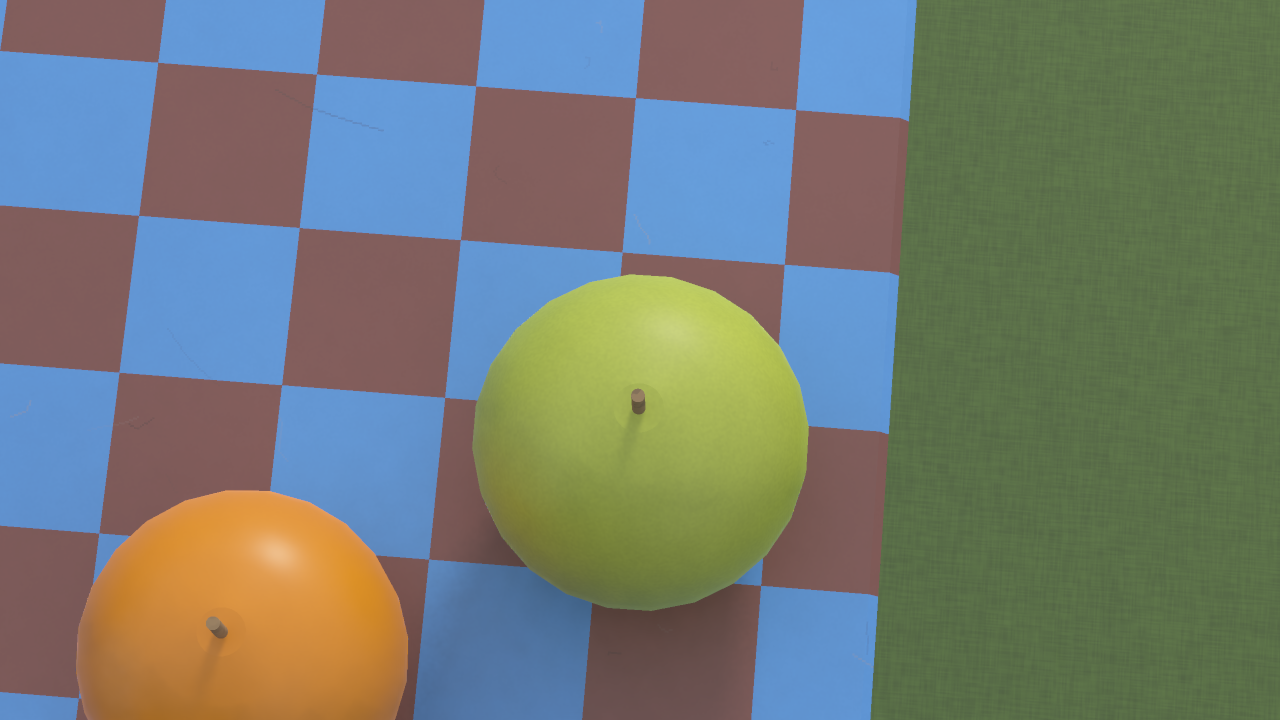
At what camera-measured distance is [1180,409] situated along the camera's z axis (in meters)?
1.515

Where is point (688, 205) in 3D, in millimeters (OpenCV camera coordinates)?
(10, -32, 634)

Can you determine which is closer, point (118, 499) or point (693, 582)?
point (693, 582)

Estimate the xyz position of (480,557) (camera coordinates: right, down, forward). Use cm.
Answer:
(-3.2, 4.0, 61.7)

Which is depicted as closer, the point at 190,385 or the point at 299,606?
the point at 299,606

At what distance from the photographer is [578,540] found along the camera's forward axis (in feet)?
1.862

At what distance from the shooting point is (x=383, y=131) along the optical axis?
2.094 ft

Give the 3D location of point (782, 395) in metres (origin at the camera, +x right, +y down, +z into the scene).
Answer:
(0.027, 0.007, 0.577)

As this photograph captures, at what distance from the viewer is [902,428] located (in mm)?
1514

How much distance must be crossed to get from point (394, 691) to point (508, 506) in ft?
0.134

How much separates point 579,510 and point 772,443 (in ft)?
0.125

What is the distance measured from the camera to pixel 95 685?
566mm

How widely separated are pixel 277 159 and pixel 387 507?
0.077 m

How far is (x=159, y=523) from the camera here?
0.574 meters

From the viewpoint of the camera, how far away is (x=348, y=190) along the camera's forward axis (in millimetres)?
635

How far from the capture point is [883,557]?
1.499 meters

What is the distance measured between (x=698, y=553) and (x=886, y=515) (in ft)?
3.091

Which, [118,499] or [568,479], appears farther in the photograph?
[118,499]

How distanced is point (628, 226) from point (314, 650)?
0.404 ft

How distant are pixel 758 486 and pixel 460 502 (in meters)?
0.077

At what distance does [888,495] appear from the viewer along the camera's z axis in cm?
150.7
